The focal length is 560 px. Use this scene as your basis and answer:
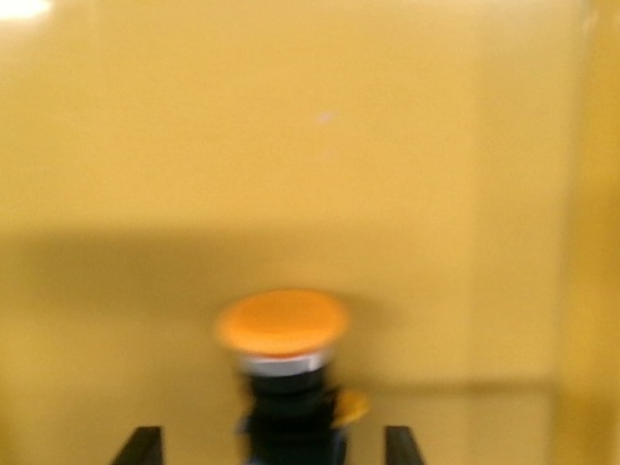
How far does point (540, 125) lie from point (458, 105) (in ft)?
0.088

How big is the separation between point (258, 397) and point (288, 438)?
1.6cm

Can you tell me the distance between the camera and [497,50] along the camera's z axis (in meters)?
0.174

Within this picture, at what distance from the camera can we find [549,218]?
185mm

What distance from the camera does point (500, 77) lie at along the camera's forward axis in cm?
17.6

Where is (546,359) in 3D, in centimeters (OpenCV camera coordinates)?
(8.4, 4.5, 19.6)

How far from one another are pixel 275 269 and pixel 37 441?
0.120 m

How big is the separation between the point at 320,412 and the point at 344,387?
0.031 m

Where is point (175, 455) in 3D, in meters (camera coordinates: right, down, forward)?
(-0.053, 0.087, 0.210)

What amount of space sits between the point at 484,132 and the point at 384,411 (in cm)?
10.5

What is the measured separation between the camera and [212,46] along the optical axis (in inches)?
6.95

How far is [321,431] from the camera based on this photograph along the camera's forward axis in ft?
0.562

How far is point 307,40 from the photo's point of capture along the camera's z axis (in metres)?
0.175

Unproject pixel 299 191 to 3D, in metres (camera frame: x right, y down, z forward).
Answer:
(-0.003, -0.014, 0.186)

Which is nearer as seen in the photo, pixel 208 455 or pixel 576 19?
pixel 576 19

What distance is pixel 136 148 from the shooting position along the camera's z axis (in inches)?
7.25

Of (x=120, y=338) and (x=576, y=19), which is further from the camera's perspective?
(x=120, y=338)

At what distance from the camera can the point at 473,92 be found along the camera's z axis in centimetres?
17.7

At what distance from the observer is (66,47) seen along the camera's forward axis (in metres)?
0.178

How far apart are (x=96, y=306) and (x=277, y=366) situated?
2.99 inches
